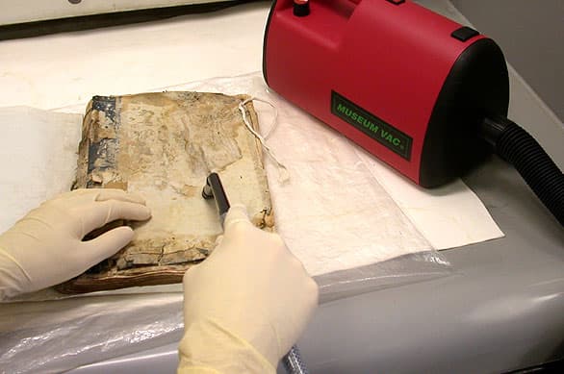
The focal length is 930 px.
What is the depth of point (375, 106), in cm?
110.6
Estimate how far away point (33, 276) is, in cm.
95.9
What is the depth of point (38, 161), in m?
1.137
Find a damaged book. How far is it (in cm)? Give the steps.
Position in the image: (169, 179)
Opposite edges: (114, 288), (212, 94)
Apparent size = sqrt((212 - 114)^2 + (288 - 94)^2) = 217 px
Real size ≈ 26.0 cm
Depth = focal length * real size / apparent size = 930 * 26.0 / 217 = 111.4 cm
